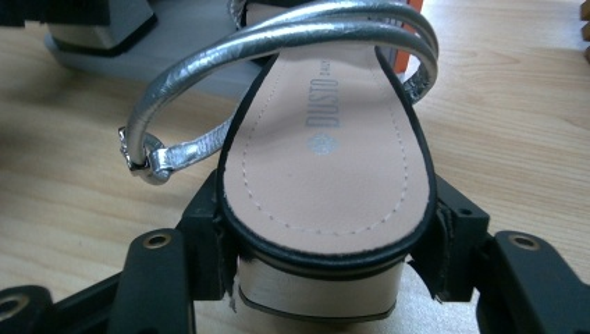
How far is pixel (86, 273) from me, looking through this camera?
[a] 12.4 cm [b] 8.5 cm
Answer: a
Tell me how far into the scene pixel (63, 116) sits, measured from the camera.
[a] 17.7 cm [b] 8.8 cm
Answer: a
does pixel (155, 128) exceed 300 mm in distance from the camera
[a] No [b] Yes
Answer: a
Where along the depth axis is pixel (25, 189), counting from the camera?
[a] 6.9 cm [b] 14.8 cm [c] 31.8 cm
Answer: b
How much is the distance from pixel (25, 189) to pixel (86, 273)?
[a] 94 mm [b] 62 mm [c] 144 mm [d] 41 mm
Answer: b
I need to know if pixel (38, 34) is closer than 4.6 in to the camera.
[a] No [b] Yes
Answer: a
